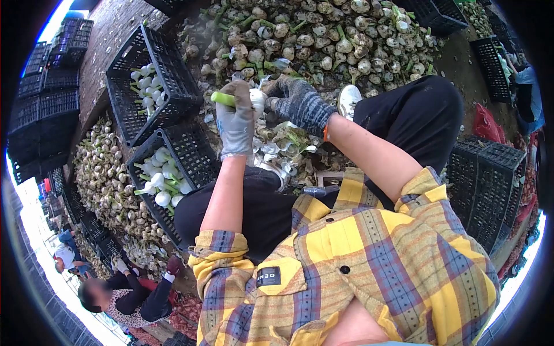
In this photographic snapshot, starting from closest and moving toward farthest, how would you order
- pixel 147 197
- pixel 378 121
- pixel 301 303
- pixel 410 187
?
1. pixel 301 303
2. pixel 410 187
3. pixel 378 121
4. pixel 147 197

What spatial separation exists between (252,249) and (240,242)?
0.203ft

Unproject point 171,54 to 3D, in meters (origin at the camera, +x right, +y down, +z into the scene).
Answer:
(-0.467, -0.509, 0.547)

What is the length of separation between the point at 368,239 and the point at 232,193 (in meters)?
0.22

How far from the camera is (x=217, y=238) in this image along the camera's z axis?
260mm

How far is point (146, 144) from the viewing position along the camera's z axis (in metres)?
0.48

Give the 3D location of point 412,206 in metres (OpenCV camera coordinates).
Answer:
(0.195, 0.051, 0.203)

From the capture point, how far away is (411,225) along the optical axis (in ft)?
0.52

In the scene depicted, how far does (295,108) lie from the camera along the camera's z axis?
0.24 metres

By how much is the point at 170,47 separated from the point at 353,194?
920 mm

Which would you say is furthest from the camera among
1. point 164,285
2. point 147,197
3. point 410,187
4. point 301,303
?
point 164,285

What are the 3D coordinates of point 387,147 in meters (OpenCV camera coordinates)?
(0.159, -0.036, 0.224)

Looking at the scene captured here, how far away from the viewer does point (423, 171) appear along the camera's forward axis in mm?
201

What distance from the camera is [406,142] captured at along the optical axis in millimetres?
284

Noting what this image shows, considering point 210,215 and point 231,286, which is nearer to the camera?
point 231,286

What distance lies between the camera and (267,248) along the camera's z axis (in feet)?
1.12

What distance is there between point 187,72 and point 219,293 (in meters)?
0.79

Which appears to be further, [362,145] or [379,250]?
[362,145]

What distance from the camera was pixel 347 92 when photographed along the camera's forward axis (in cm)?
55.2

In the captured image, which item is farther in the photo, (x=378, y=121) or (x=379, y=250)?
(x=378, y=121)

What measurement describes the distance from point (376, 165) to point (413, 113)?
0.16m

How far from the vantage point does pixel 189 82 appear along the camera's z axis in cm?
60.9

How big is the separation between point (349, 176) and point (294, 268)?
239mm
